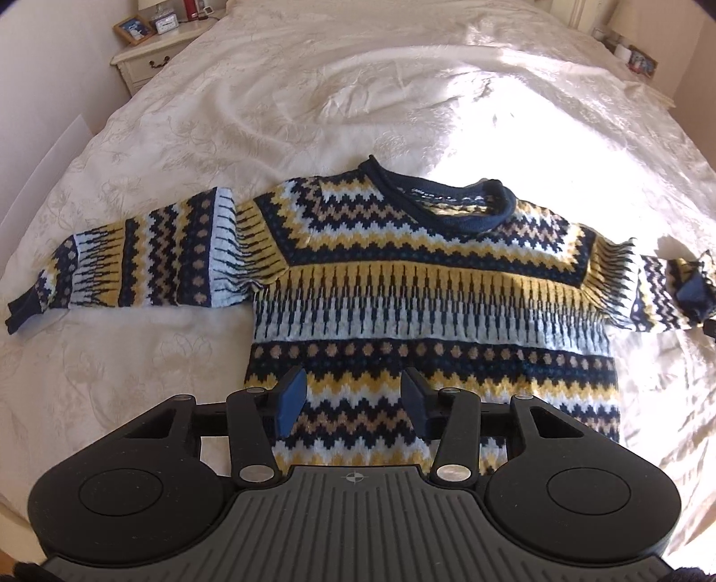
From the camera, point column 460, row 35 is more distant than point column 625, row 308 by 403 millimetres.
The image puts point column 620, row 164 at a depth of 445 millimetres.
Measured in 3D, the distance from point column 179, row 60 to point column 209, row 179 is 561 millimetres.
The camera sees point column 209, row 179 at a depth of 397 millimetres.
